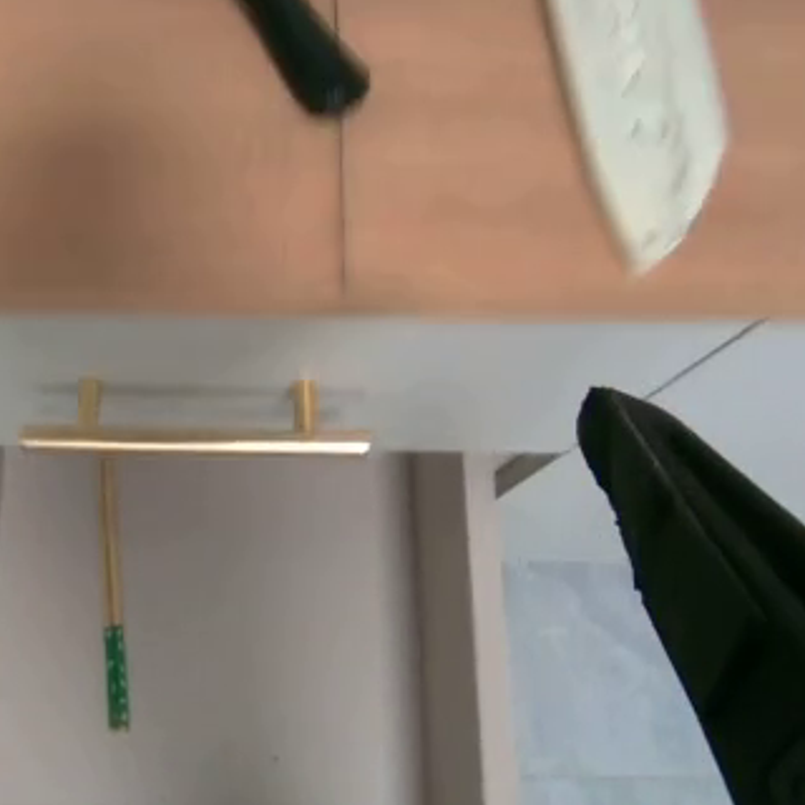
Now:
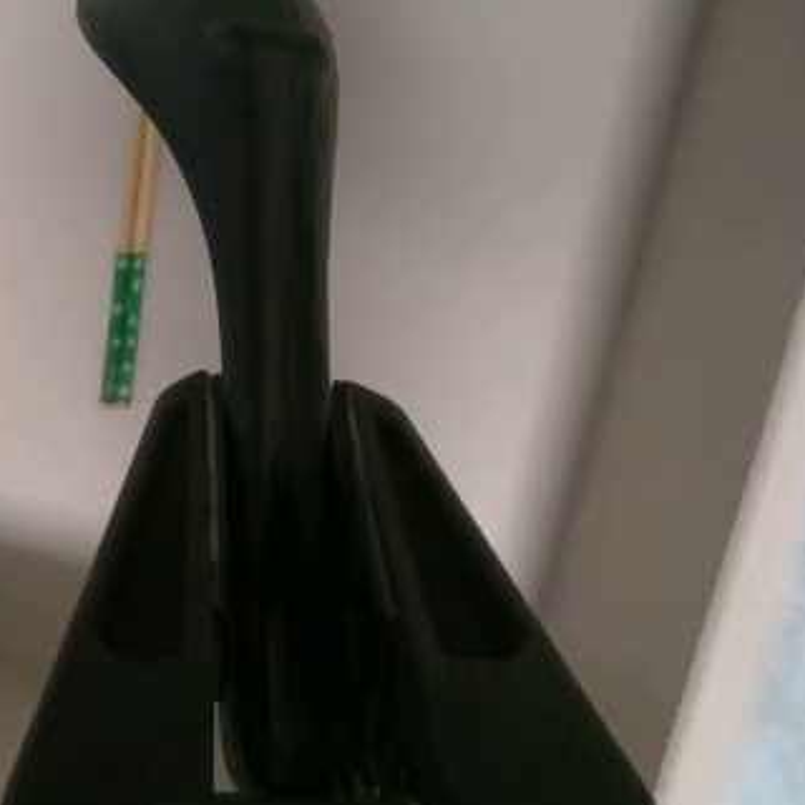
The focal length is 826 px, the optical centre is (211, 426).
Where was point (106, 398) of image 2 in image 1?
[113, 725]
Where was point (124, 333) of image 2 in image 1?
[117, 678]
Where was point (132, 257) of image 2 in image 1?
[114, 628]
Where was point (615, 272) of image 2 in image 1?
[413, 574]
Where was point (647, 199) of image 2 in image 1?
[418, 527]
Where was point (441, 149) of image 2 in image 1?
[290, 522]
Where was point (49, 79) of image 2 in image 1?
[45, 530]
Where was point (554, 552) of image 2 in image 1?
[429, 764]
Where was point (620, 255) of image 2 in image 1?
[413, 562]
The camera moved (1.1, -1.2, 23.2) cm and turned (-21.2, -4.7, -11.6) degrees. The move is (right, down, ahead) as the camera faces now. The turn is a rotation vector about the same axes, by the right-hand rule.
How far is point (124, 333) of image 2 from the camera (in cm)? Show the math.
Same point in image 1: (117, 678)
Lens distortion: small
With the camera's turn undone = (117, 678) rotated by (21.2, 4.7, 11.6) degrees = (171, 350)
Shift in x = 171 - 124 = 47 px
Pixels from centre = 171 - 211 = -40 px
Depth = (focal length * move right - pixels from centre * move ahead) / shift = (826 * 1.1 - (-40) * 23.2) / 47 = (908.6 - (-928)) / 47 = 1836.6 / 47 = 39.1 cm
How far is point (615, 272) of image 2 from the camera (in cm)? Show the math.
Same point in image 1: (413, 574)
Lens distortion: small
With the camera's turn undone = (413, 574) rotated by (21.2, 4.7, 11.6) degrees = (482, 312)
Shift in x = 482 - 615 = -133 px
Pixels from centre = 482 - 211 = 271 px
Depth = (focal length * move right - pixels from centre * move ahead) / shift = (826 * 1.1 - 271 * 23.2) / (-133) = (908.6 - 6287.2) / (-133) = -5378.6 / (-133) = 40.4 cm
